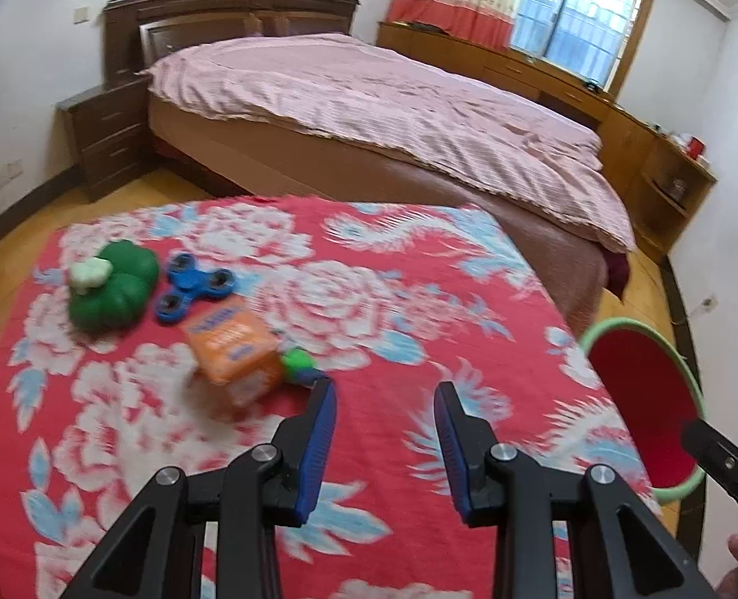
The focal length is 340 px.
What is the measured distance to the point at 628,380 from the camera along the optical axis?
1.241 feet

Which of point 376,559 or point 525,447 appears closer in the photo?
point 376,559

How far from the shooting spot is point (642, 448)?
349mm

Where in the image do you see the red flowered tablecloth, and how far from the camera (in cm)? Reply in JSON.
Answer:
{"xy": [371, 325], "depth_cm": 25.6}

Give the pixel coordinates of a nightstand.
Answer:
[102,135]

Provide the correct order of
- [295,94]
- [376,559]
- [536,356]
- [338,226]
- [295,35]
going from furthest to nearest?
[295,35], [295,94], [338,226], [536,356], [376,559]

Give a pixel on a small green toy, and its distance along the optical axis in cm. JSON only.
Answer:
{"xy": [297, 363], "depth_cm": 19.9}

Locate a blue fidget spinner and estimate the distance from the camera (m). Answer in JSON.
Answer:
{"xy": [192, 292], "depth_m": 0.239}

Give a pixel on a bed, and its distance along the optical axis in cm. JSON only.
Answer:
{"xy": [383, 108], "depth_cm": 82.8}

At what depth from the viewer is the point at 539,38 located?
2197mm

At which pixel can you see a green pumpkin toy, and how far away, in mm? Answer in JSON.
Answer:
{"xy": [113, 289], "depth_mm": 201}

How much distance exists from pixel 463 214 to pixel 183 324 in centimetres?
33.3

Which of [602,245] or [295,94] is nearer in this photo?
[602,245]

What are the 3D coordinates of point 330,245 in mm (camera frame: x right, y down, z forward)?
(-37, -51, 313)

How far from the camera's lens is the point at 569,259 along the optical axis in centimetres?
64.2

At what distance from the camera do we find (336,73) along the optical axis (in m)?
1.24

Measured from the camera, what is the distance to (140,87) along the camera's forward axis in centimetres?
102.0

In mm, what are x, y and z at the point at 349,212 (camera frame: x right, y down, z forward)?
(-22, -95, 355)

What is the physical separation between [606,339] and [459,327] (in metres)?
0.24

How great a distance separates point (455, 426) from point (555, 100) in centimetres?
308.6

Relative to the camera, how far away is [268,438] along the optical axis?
183 millimetres

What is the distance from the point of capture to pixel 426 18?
231.2cm

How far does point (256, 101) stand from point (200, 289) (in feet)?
2.99
